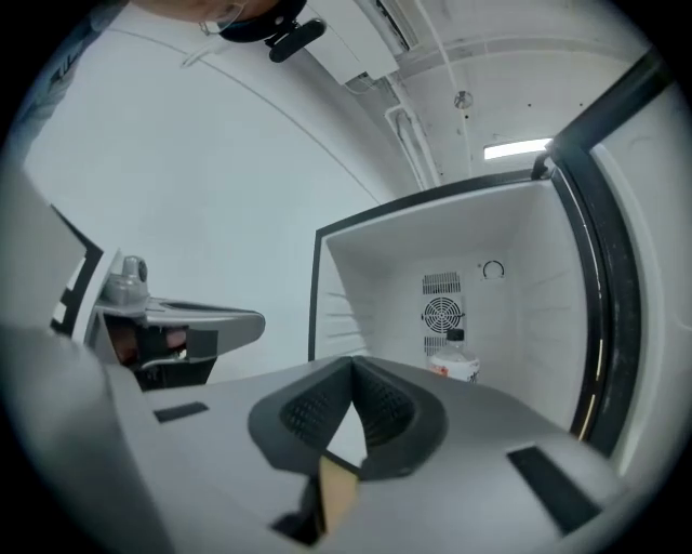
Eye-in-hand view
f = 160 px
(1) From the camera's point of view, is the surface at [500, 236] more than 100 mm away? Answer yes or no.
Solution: yes
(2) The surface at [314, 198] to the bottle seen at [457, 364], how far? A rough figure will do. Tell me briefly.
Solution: Just about 959 mm.
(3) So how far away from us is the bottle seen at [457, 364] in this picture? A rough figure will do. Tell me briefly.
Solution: Depth: 204 mm.
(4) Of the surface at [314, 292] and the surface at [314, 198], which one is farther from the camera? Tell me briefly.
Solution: The surface at [314, 198] is the farther one.
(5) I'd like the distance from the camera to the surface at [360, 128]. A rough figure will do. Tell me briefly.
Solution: 1619 mm, roughly.
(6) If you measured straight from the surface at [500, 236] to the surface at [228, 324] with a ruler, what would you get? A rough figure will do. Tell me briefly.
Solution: My estimate is 407 mm.
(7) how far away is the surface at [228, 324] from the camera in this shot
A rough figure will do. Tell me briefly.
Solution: That's 101 mm.
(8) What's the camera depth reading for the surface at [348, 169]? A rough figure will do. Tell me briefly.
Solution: The surface at [348, 169] sits about 1195 mm away.
